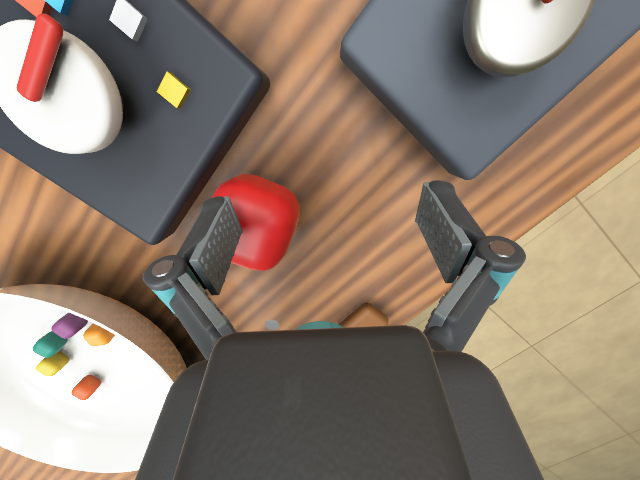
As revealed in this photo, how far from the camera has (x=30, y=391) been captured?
263 mm

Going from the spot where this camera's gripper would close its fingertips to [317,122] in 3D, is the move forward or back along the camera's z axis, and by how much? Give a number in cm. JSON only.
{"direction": "forward", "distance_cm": 3.6}

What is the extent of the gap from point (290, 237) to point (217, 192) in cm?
5.0

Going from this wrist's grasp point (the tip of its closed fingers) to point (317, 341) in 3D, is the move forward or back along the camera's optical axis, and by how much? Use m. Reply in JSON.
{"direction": "back", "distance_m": 0.100}

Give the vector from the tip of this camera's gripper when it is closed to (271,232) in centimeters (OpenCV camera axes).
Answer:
(-3.1, 1.3, 1.1)

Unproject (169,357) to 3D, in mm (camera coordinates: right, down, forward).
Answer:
(-124, 97, 209)

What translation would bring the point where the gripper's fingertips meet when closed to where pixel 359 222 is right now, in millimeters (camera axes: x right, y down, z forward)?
(28, 4, 64)

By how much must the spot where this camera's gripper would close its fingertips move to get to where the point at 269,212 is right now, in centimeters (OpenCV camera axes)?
(-3.2, 0.2, 0.9)

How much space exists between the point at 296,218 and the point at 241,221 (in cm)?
3.4

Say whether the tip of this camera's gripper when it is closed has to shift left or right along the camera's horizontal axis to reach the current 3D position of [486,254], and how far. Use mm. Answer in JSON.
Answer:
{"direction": "right", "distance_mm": 54}

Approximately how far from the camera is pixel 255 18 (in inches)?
5.89

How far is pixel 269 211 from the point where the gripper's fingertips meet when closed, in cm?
3.3

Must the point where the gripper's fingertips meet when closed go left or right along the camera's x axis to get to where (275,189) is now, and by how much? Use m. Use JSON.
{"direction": "left", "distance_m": 0.031}

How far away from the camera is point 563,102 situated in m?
0.16

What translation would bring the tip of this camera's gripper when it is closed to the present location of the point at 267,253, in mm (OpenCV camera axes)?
(-35, 25, 18)

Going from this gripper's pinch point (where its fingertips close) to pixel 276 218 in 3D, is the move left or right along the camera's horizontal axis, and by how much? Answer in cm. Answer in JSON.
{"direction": "left", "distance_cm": 2.8}

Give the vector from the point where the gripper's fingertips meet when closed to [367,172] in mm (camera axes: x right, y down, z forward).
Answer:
(31, -31, 48)

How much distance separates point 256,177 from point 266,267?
0.06 m

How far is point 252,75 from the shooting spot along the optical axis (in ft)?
0.45

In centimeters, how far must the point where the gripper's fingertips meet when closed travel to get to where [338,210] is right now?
6.2
